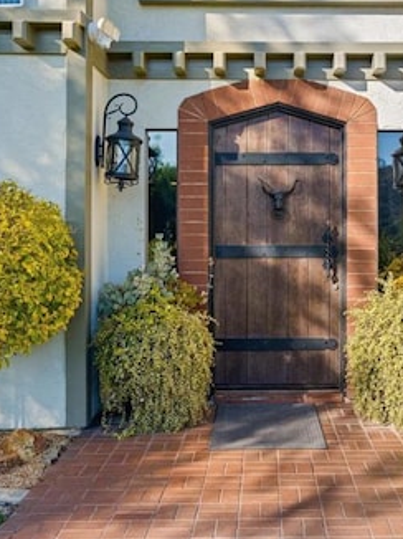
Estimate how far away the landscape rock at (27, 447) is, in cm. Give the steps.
Edges: (4, 445), (45, 445)
Real size: about 29.7 cm
Apparent size = 45 - 4 = 41 px
Focal length: about 600 px
Depth = focal length * real size / apparent size = 600 * 29.7 / 41 = 434.6 cm
